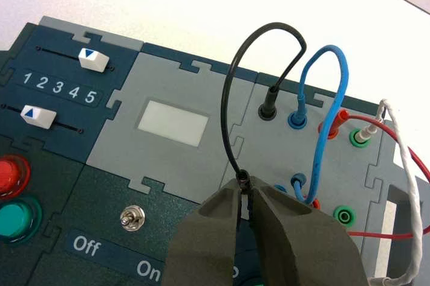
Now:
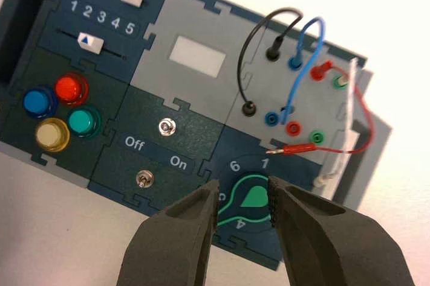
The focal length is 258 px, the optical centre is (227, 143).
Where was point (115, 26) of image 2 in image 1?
[73, 96]
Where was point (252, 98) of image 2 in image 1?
[247, 169]
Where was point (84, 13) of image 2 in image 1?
[38, 85]
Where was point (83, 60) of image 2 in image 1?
[28, 137]
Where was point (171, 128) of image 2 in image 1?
[138, 219]
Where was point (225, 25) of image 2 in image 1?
[205, 84]
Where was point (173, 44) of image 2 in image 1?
[143, 110]
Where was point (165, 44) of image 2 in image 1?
[132, 111]
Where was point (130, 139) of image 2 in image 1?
[80, 239]
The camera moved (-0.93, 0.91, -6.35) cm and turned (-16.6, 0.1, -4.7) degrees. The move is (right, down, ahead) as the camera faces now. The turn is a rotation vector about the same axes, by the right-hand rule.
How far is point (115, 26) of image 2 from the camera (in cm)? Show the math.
Same point in image 1: (73, 96)
Lens distortion: small
Without the rotation = (73, 96) rotated by (16.6, -0.1, 4.7) degrees = (63, -3)
Shift in x = 63 - 115 = -52 px
Pixels from centre = 63 - 227 = -164 px
Depth = (focal length · move right - pixels from centre · move ahead) / shift = (258 · (-0.93) - (-164) · (-6.35)) / (-52) = (-239.94 - 1041.4) / (-52) = -1281.34 / (-52) = 24.6 cm
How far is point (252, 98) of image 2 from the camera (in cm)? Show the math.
Same point in image 1: (247, 169)
Lens distortion: small
Without the rotation = (247, 169) rotated by (16.6, -0.1, 4.7) degrees = (248, 95)
Shift in x = 248 - 252 = -4 px, too small to triangulate
Depth ≈ 24.1 cm
